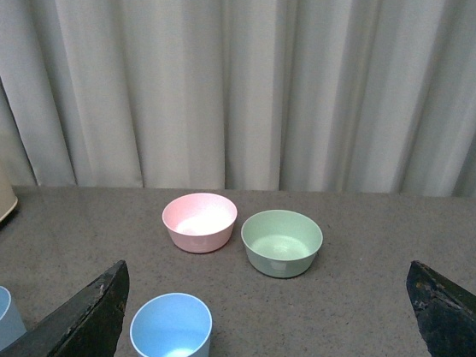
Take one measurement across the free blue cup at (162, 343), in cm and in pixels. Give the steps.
True span ≈ 7.3 cm
Edges: (132, 343), (209, 343)
Span in pixels = 209 - 132 = 77 px
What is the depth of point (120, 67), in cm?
59.4
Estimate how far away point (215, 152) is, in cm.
67.5
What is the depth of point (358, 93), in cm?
64.5
